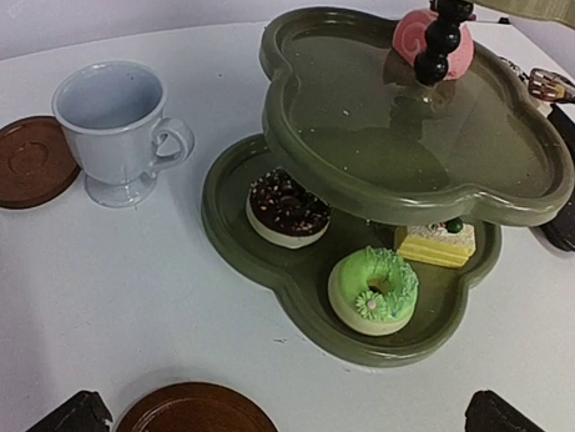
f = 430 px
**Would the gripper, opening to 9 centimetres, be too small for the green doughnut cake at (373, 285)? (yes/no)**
No.

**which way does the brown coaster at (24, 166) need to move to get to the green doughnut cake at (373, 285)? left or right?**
Right.

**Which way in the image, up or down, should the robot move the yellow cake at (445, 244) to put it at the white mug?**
Up.

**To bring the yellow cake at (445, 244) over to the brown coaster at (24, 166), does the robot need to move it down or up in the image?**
Up.

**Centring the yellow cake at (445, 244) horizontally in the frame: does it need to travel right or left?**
Left.

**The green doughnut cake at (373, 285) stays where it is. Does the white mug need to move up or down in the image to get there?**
Down.

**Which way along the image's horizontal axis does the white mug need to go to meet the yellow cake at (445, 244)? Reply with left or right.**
Right.

